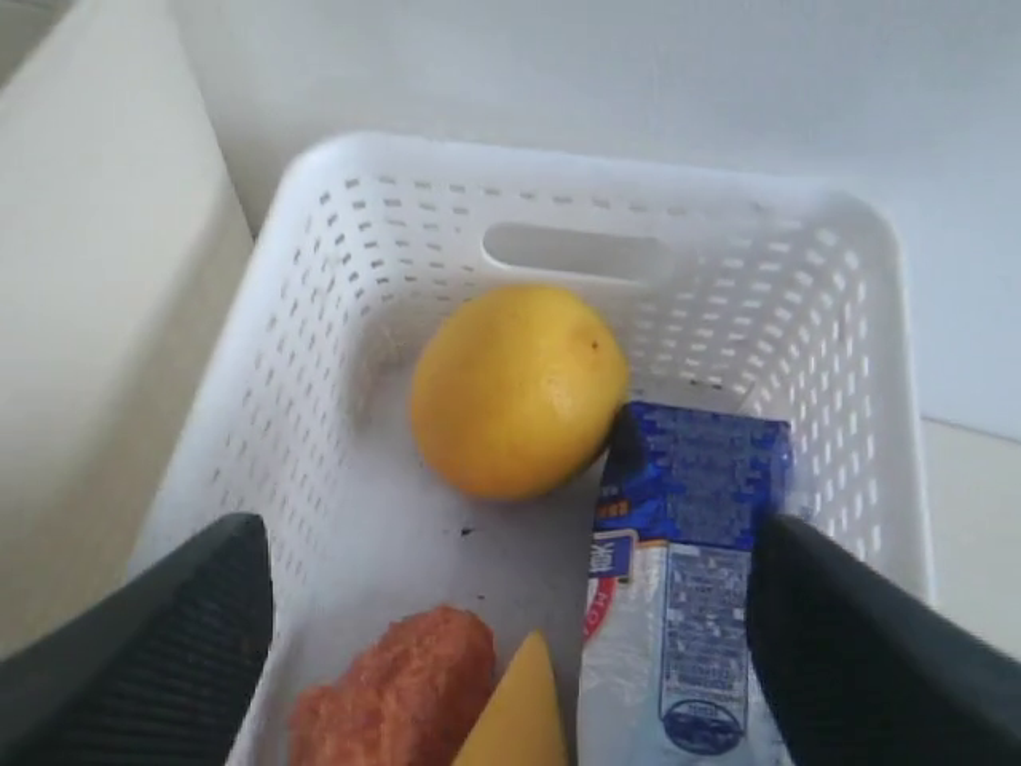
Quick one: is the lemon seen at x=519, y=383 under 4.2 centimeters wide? No.
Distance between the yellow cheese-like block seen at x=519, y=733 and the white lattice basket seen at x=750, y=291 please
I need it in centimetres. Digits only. 12.6
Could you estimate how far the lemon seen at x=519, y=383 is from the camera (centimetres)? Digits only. 20.3
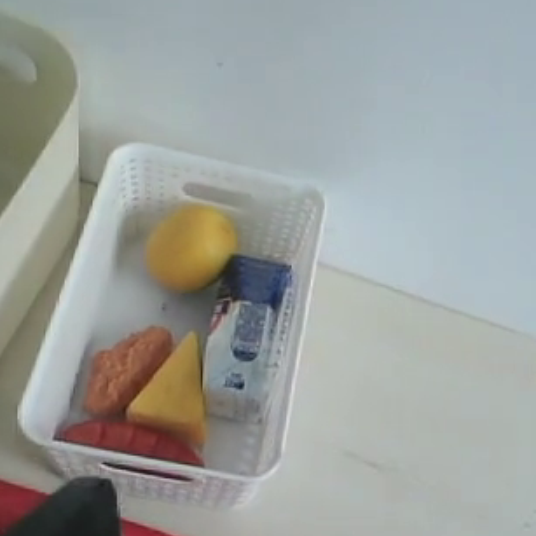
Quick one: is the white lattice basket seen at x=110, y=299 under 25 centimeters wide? Yes.
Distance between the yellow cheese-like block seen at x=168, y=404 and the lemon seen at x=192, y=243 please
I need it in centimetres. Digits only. 11.1
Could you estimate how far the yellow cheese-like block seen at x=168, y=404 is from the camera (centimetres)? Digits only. 54.4
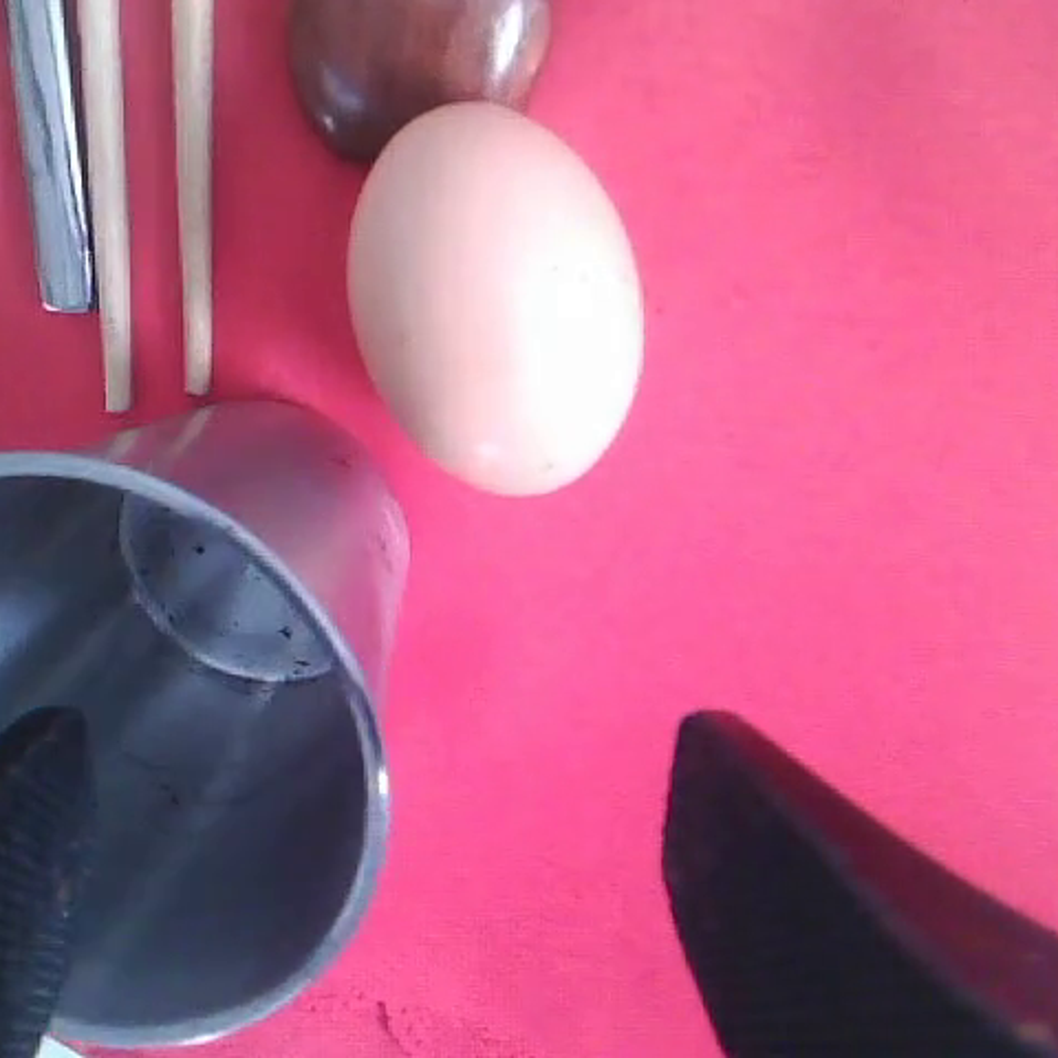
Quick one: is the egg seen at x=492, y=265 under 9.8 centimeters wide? Yes.
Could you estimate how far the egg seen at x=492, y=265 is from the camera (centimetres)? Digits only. 14.4
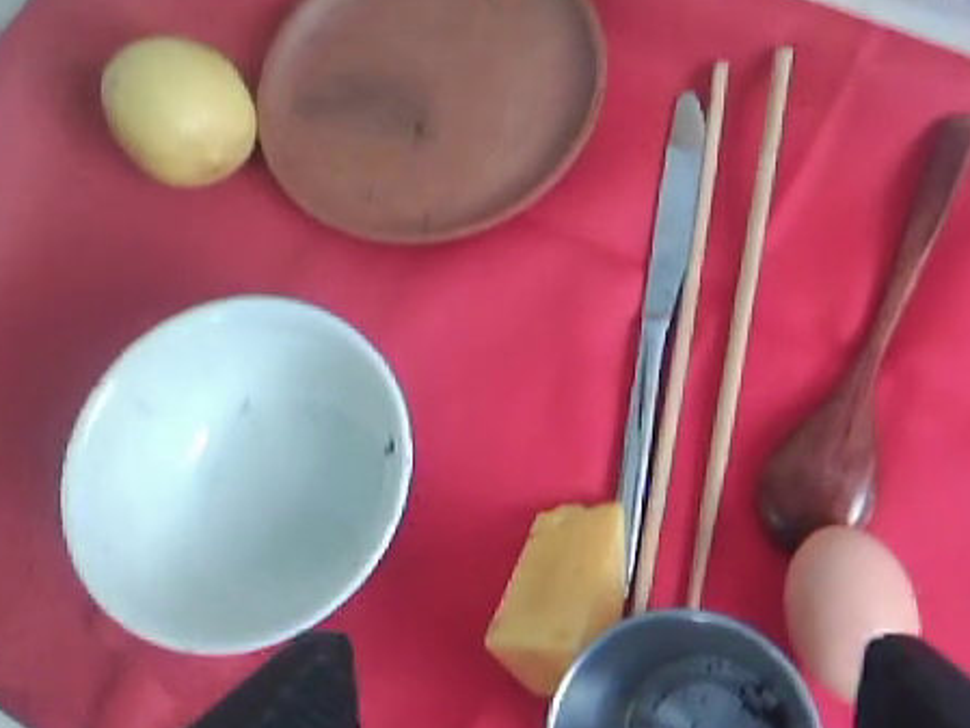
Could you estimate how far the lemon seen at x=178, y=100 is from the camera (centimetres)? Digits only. 42.2
